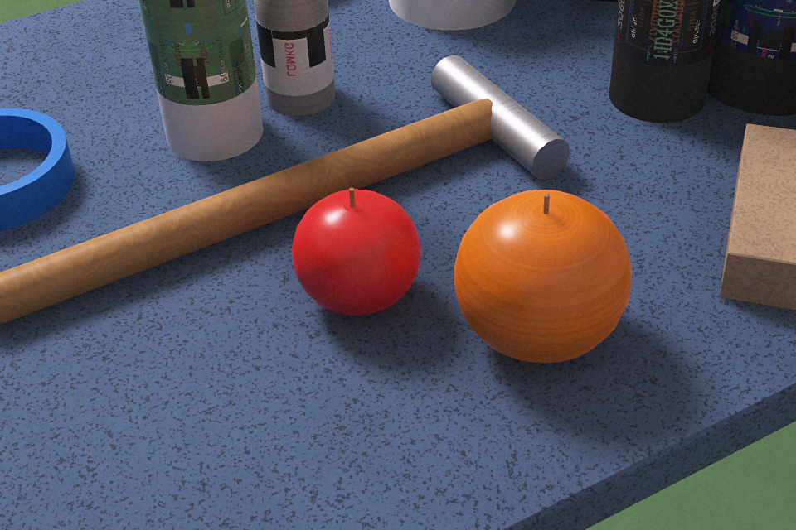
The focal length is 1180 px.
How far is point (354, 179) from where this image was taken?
0.666 meters

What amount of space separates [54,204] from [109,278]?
9.0 centimetres

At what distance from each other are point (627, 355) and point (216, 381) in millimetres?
200

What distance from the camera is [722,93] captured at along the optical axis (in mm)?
735

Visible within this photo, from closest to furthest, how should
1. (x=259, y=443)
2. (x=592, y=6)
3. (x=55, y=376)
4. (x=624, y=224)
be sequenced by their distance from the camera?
(x=259, y=443), (x=55, y=376), (x=624, y=224), (x=592, y=6)

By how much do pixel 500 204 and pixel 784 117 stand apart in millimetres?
263

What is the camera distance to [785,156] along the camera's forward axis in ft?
2.108

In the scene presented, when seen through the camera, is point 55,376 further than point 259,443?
Yes

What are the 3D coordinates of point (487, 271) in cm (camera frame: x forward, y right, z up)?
(53.3, 4.1, -0.3)

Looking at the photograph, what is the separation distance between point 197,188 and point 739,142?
0.323m

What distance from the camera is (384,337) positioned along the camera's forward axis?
1.938 feet

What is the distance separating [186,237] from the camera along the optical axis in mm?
628

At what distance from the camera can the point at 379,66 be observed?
2.577 feet

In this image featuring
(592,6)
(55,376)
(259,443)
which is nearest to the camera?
(259,443)

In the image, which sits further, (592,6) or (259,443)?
(592,6)

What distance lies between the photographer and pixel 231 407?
55.9 cm

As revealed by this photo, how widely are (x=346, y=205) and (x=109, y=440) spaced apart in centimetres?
15.7

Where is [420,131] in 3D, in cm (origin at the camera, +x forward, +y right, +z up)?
(68.3, 1.3, 7.8)

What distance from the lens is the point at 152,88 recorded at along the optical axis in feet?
2.543

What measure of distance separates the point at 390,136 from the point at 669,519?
3.412 feet

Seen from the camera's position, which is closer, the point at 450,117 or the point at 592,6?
the point at 450,117

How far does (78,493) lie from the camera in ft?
1.714

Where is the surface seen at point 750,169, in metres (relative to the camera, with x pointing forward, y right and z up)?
(0.635, 0.190, 0.052)
